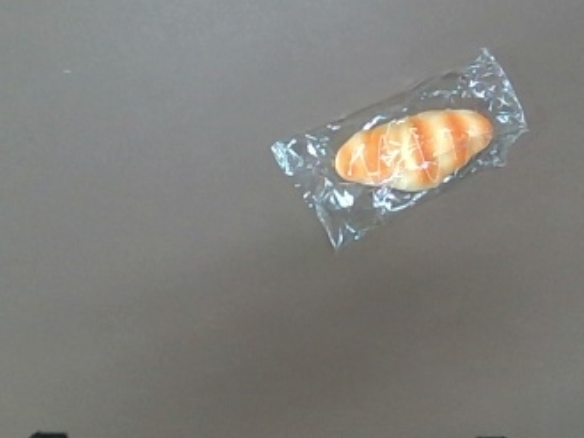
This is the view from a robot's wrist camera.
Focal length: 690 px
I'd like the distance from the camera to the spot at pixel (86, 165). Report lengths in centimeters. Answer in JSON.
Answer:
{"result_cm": 59.6}
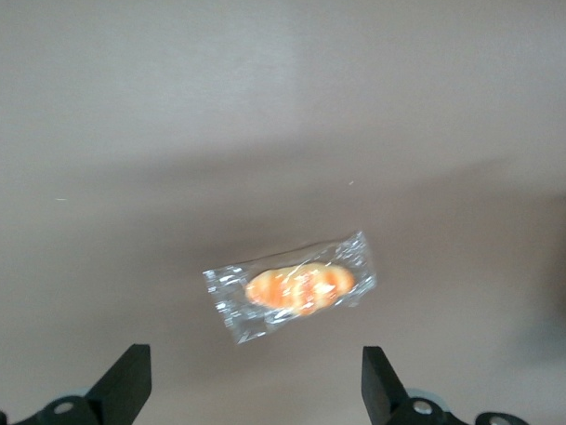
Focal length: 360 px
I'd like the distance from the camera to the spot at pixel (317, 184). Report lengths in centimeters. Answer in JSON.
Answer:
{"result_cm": 44.7}
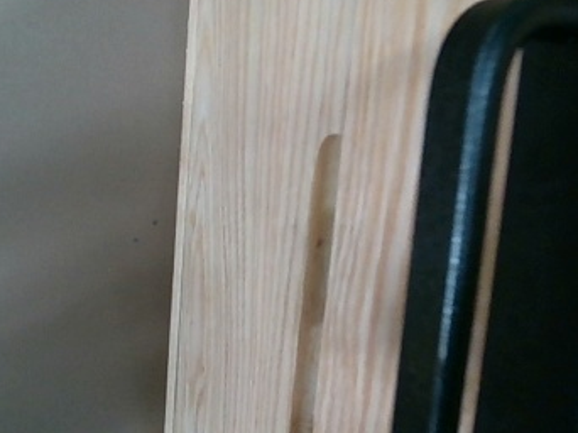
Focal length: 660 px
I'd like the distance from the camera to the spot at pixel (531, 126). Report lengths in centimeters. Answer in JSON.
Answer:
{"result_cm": 14.2}
